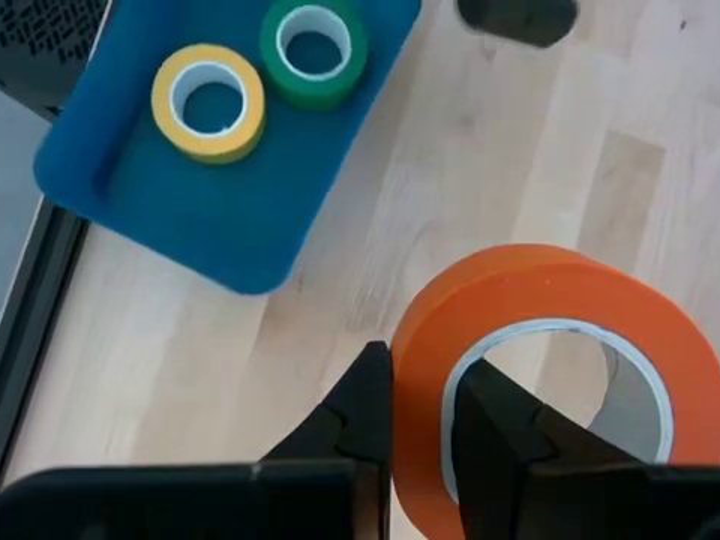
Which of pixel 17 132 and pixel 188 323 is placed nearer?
pixel 188 323

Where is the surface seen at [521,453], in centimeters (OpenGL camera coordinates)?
(2.1, -2.3, -6.1)

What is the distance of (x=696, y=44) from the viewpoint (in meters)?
0.35

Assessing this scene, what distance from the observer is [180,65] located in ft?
0.88

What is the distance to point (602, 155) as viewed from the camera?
1.098ft

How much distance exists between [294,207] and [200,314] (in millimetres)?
86

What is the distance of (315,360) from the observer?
0.999 feet

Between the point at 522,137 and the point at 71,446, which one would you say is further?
the point at 522,137

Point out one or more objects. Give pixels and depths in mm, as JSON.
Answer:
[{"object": "orange tape roll", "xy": [560, 377], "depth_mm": 328}]

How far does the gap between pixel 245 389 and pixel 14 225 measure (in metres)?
1.01

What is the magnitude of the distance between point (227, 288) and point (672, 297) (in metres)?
0.31

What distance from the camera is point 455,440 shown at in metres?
0.09

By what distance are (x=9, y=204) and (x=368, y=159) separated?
104.9cm

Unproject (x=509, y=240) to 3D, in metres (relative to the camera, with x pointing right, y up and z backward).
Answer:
(0.100, 0.020, -0.324)

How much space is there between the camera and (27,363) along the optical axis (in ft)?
0.89

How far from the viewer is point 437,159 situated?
0.32 meters

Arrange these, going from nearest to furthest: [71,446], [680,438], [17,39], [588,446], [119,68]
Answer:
[588,446]
[680,438]
[119,68]
[71,446]
[17,39]

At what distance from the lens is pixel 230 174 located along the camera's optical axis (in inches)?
11.63
